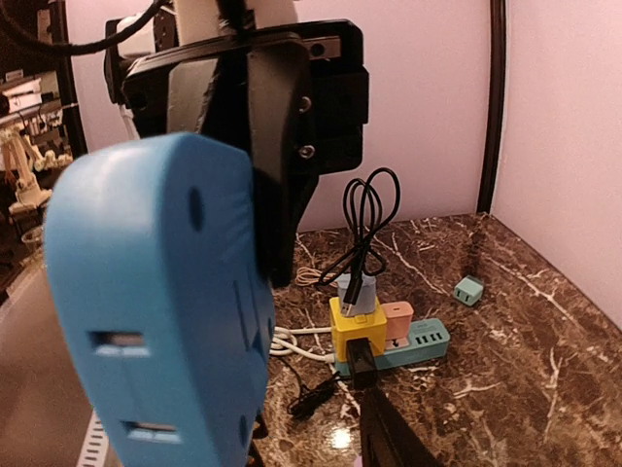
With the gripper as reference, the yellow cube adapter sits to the right.
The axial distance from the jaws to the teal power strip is 25.3cm.
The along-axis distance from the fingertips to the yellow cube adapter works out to 22.1cm.
